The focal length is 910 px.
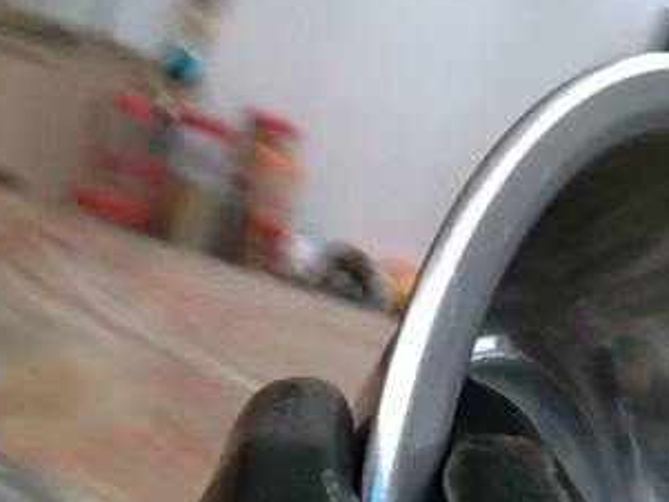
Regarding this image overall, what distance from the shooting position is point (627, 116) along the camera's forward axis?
0.102 m

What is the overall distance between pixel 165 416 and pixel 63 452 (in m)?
0.116

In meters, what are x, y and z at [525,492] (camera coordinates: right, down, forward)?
(0.014, 0.018, 0.068)

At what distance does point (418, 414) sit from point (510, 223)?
0.071 ft

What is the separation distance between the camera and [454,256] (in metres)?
0.082

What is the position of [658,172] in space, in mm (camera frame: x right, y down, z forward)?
(42, -10, 121)

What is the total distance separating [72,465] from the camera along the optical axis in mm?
477

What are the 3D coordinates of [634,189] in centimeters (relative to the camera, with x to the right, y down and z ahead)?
(4.0, -0.8, 12.3)

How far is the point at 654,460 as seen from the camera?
15.2 cm

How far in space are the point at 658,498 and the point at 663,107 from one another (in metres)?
0.077

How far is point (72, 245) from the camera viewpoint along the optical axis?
906 mm

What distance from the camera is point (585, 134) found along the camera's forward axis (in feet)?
0.315

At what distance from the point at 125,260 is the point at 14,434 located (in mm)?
457

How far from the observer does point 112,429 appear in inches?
21.37

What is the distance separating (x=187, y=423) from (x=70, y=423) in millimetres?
96

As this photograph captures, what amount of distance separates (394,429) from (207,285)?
91.4cm

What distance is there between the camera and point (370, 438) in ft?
0.247

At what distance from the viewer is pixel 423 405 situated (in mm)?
76
